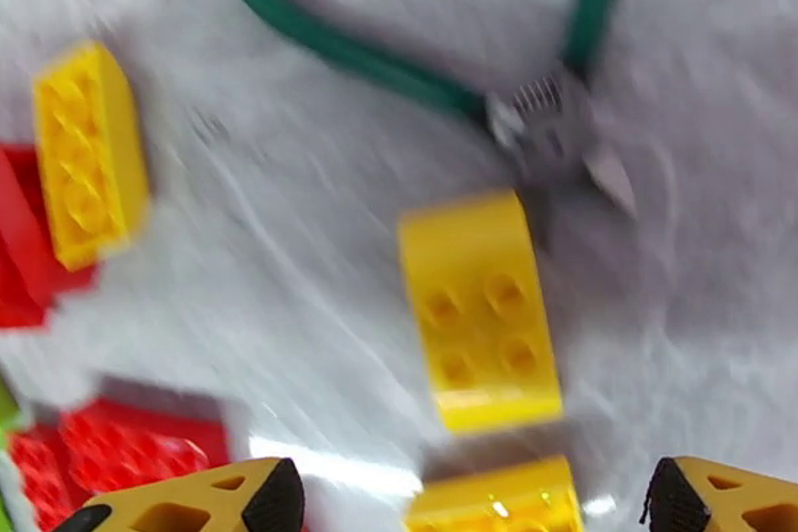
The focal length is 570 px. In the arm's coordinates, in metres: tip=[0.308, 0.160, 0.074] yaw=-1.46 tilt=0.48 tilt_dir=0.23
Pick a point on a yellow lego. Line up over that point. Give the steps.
Yellow lego: at (468, 262)
Where the gripper would land: (490, 405)
Gap right in the picture ≈ -0.005 m
Gap up in the picture ≈ 0.036 m
Picture right, in the arm's axes = (cos(yaw), sin(yaw)) = (cos(-1.46), sin(-1.46)) = (0.111, -0.994)
Picture up, in the arm's axes = (-sin(yaw), cos(yaw)) = (0.994, 0.111)
Move = gap right × picture right + gap up × picture up = -0.005 × (0.111, -0.994) + 0.036 × (0.994, 0.111) = (0.035, 0.009) m
New position = tip + move = (0.308, 0.160) + (0.035, 0.009) = (0.343, 0.169) m
Distance to move = √(0.035² + 0.009²) = 0.036 m
Lined up already (within 0.02 m)? 0.036 ≥ 0.02, so no
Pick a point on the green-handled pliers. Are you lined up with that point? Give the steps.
Green-handled pliers: at (539, 121)
Where the gripper would land: (490, 405)
Gap right in the picture ≈ 0.013 m
Gap up in the picture ≈ 0.071 m
Picture right, in the arm's axes = (cos(yaw), sin(yaw)) = (cos(-1.46), sin(-1.46)) = (0.111, -0.994)
Picture up, in the arm's axes = (-sin(yaw), cos(yaw)) = (0.994, 0.111)
Move = gap right × picture right + gap up × picture up = 0.013 × (0.111, -0.994) + 0.071 × (0.994, 0.111) = (0.072, -0.005) m
New position = tip + move = (0.308, 0.160) + (0.072, -0.005) = (0.380, 0.155) m
Distance to move = √(0.072² + (-0.005)²) = 0.072 m
Lined up (within 0.02 m)? 0.072 ≥ 0.02, so no
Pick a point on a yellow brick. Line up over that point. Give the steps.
Yellow brick: at (92, 161)
Where the gripper would land: (490, 405)
Gap right in the picture ≈ -0.120 m
Gap up in the picture ≈ 0.065 m
Picture right, in the arm's axes = (cos(yaw), sin(yaw)) = (cos(-1.46), sin(-1.46)) = (0.111, -0.994)
Picture up, in the arm's axes = (-sin(yaw), cos(yaw)) = (0.994, 0.111)
Move = gap right × picture right + gap up × picture up = -0.120 × (0.111, -0.994) + 0.065 × (0.994, 0.111) = (0.051, 0.126) m
New position = tip + move = (0.308, 0.160) + (0.051, 0.126) = (0.359, 0.286) m
Distance to move = √(0.051² + 0.126²) = 0.136 m
Lined up already (within 0.02 m)? 0.136 ≥ 0.02, so no
